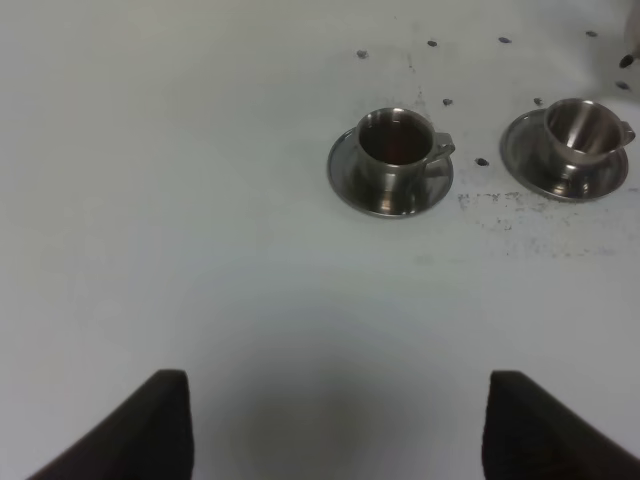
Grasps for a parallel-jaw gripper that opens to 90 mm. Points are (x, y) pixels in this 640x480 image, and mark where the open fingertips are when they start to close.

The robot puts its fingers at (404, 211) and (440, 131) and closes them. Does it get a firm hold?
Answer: Yes

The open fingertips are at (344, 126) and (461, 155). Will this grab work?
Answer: Yes

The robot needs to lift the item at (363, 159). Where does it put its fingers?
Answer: [[325, 163], [447, 195]]

